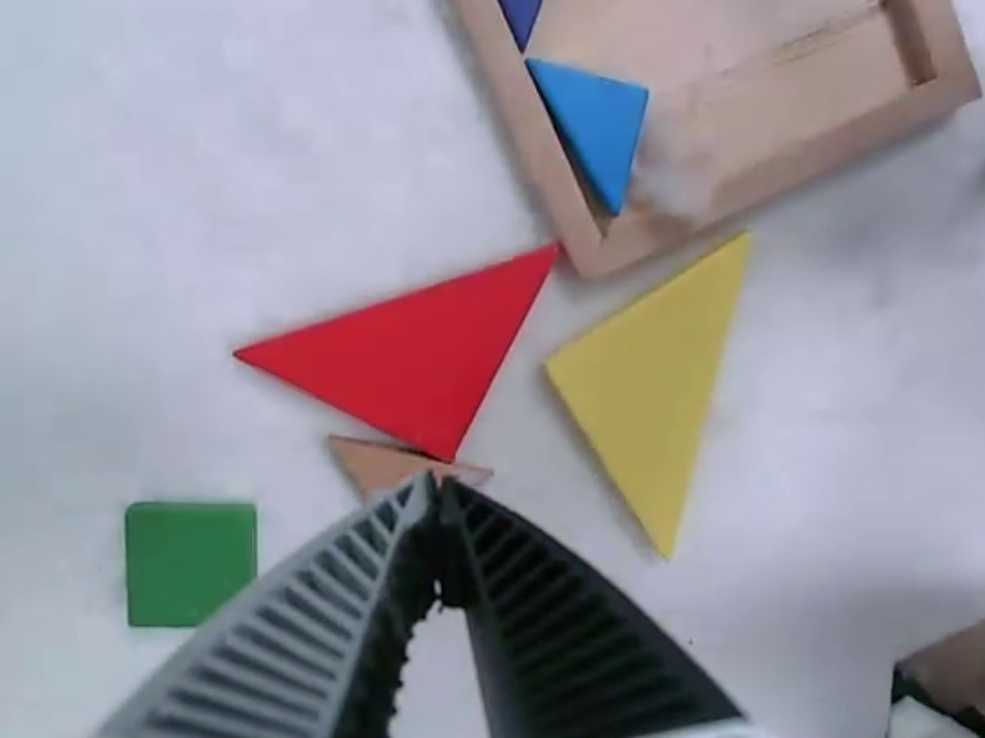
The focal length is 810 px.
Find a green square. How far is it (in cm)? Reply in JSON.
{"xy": [193, 558], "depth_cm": 23.4}
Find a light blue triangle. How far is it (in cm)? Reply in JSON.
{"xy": [593, 125], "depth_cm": 22.1}
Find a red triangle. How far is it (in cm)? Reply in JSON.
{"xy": [413, 355], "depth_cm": 23.1}
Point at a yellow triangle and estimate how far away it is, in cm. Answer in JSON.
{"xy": [654, 382], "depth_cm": 23.3}
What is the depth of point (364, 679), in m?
0.089
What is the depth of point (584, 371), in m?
0.231
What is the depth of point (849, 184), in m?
0.236
